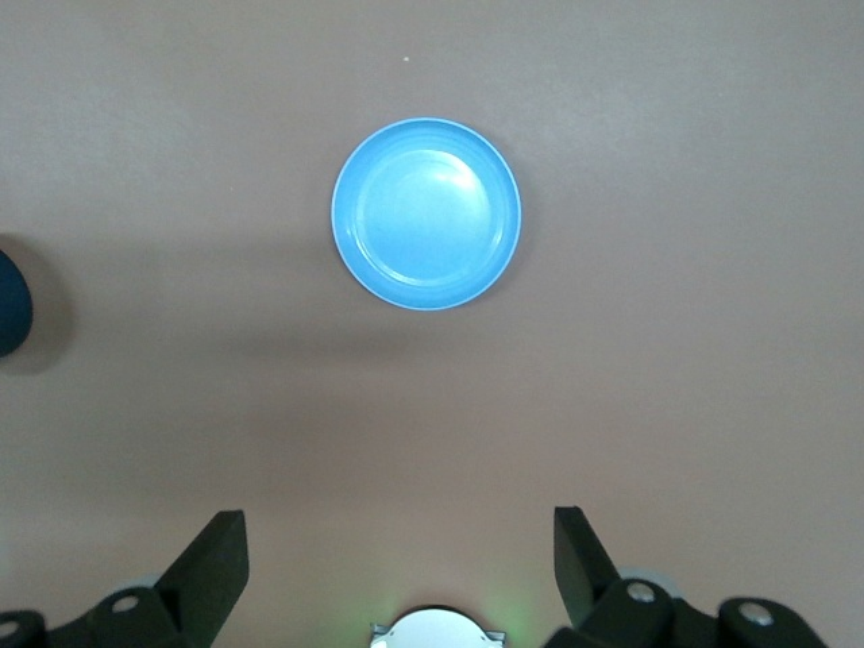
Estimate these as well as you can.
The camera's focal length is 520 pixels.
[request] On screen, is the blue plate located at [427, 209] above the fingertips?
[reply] yep
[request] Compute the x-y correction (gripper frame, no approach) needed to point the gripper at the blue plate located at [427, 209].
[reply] right by 0.006 metres, up by 0.136 metres
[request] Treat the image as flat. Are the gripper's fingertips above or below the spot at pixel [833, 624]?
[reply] above
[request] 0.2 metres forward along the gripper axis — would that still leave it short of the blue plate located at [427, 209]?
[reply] yep
